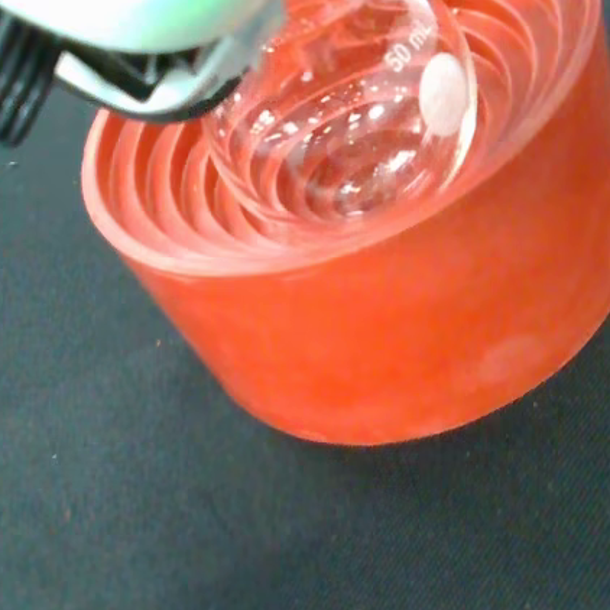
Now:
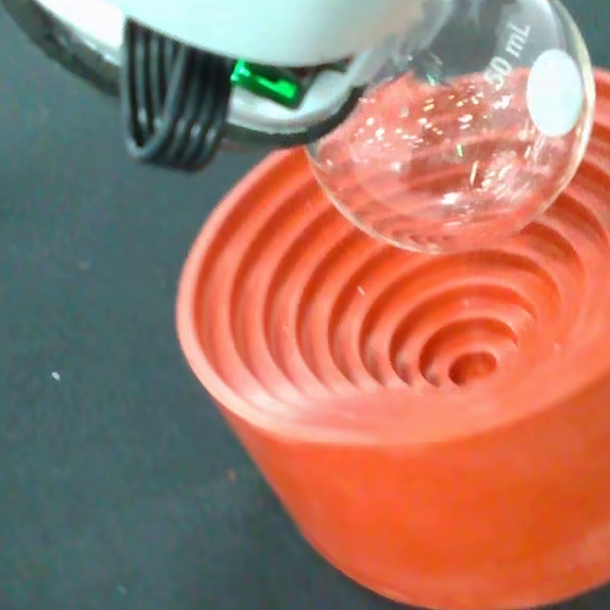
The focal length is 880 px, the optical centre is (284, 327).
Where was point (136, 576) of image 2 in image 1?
[69, 445]
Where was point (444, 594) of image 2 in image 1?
[356, 427]
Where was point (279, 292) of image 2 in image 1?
[189, 157]
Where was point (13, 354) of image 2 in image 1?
out of view
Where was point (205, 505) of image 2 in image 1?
[135, 375]
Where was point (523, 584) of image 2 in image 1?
[429, 409]
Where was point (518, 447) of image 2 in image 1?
[405, 261]
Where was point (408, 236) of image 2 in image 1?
moved
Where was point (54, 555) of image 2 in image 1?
out of view
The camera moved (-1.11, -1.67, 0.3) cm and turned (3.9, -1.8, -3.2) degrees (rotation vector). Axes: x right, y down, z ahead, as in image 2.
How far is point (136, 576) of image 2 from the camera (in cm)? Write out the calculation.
Same point in image 1: (69, 445)
Lens distortion: small
Corrected for the turn = (69, 445) rotated by (-3.9, 1.8, 3.2) degrees = (88, 494)
Parallax in y = 494 - 576 = -82 px
Pixels from centre = 494 - 327 = 167 px
Depth = (focal length × move down - pixels from centre × move ahead) / parallax = (880 × (-1.67) - 167 × 0.3) / (-82) = (-1469.6 - 50.1) / (-82) = -1519.7 / (-82) = 18.5 cm
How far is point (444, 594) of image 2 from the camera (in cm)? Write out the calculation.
Same point in image 1: (356, 427)
Lens distortion: small
Corrected for the turn = (356, 427) rotated by (-3.9, 1.8, 3.2) degrees = (377, 493)
Parallax in y = 493 - 594 = -101 px
Pixels from centre = 493 - 327 = 166 px
Depth = (focal length × move down - pixels from centre × move ahead) / parallax = (880 × (-1.67) - 166 × 0.3) / (-101) = (-1469.6 - 49.8) / (-101) = -1519.4 / (-101) = 15.0 cm
